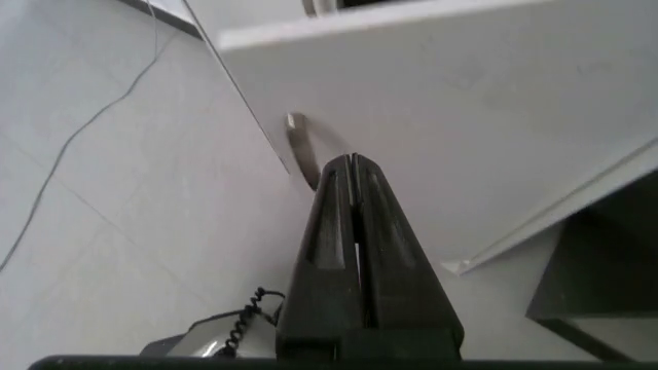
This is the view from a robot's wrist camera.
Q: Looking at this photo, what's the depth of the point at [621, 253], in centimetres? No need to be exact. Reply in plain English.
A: Along the camera's viewing axis, the point at [621, 253] is 59 cm out.
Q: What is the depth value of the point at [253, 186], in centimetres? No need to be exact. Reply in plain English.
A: The point at [253, 186] is at a depth of 112 cm.
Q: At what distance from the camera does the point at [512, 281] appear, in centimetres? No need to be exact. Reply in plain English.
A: Relative to the camera, the point at [512, 281] sits at a depth of 90 cm.
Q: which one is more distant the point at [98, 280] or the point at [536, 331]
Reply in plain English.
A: Seen from the camera, of the point at [98, 280] and the point at [536, 331] the further one is the point at [98, 280].
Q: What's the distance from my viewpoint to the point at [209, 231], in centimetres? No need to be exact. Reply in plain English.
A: The depth of the point at [209, 231] is 108 cm.
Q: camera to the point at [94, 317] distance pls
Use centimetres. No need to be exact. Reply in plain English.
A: The distance from the camera to the point at [94, 317] is 104 cm.
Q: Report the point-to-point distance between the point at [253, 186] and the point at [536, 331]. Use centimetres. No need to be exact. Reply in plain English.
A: A straight line from the point at [253, 186] to the point at [536, 331] would be 89 cm long.
